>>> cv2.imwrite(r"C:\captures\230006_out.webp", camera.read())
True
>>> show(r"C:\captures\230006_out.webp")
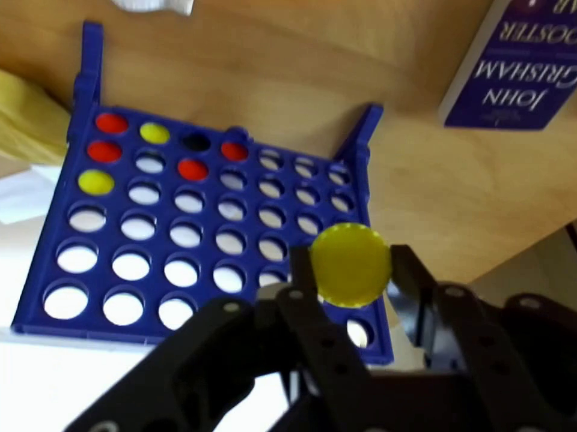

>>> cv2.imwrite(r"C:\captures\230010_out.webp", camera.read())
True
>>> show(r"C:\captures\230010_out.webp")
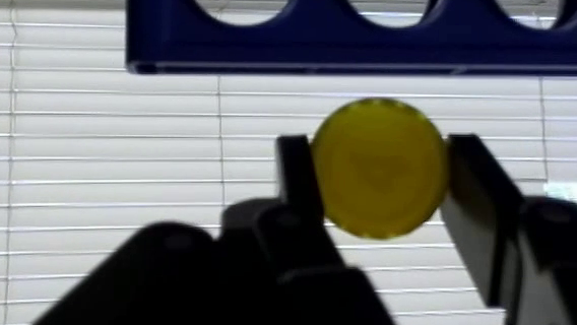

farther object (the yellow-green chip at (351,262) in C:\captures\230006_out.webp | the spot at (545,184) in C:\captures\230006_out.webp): spot at (545,184) in C:\captures\230006_out.webp
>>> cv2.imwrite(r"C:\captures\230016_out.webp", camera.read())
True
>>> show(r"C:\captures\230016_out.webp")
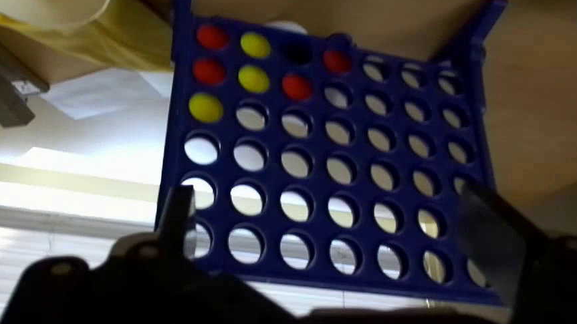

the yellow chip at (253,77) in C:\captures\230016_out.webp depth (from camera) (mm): 365
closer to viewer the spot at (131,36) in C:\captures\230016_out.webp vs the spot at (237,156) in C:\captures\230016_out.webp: spot at (237,156) in C:\captures\230016_out.webp
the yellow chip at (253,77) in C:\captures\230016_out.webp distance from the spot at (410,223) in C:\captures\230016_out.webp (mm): 154
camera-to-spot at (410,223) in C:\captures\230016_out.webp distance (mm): 359
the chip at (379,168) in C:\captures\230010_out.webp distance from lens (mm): 159
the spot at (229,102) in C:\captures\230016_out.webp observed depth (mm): 346
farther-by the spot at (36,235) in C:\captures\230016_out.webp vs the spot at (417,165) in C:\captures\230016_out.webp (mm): 389
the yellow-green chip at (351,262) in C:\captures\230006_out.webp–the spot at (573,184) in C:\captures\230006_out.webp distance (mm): 498
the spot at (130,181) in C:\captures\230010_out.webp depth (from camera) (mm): 693
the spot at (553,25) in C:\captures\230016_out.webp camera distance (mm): 450
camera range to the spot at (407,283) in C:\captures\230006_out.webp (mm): 146
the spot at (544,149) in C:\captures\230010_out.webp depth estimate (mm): 770
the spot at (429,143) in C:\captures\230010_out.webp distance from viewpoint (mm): 161
